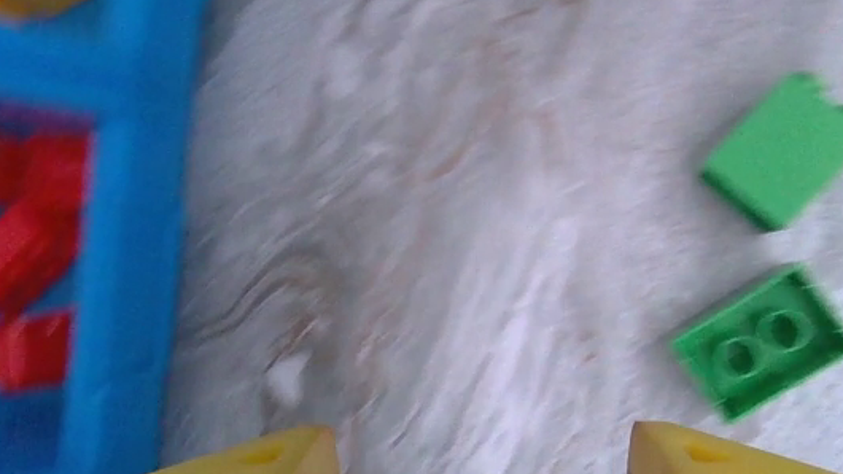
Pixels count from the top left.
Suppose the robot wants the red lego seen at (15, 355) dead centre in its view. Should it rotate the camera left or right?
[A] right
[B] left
B
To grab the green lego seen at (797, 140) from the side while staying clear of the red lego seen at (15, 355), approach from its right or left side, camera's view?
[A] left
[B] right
B
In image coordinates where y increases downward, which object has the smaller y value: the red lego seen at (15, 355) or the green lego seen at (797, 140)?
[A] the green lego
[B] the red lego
A
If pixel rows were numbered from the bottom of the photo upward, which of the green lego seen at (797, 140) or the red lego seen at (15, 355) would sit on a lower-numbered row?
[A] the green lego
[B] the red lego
B
